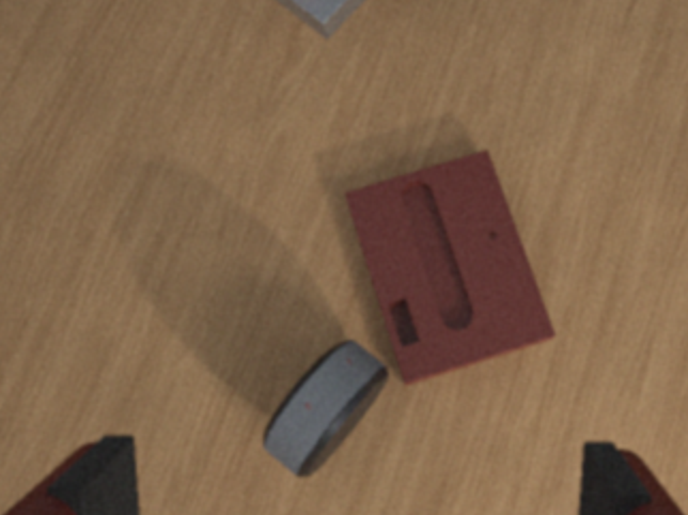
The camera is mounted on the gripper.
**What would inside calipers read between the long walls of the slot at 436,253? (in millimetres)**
22

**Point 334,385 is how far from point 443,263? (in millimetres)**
133

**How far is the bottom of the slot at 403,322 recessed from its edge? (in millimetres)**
15

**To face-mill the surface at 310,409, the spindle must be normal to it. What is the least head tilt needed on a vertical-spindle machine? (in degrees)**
6

